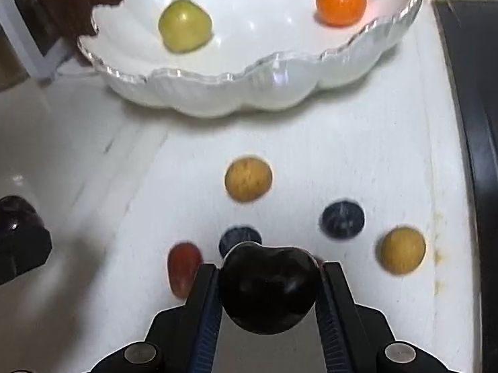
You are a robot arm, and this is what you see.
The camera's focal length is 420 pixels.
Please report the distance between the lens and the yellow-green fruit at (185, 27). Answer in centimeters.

34.6 centimeters.

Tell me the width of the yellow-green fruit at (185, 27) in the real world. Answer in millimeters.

47 millimeters.

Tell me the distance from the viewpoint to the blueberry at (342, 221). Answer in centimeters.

20.7 centimeters.

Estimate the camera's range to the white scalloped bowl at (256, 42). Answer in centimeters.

36.2 centimeters.

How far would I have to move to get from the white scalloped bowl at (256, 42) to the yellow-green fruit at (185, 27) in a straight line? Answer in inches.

2.5 inches.

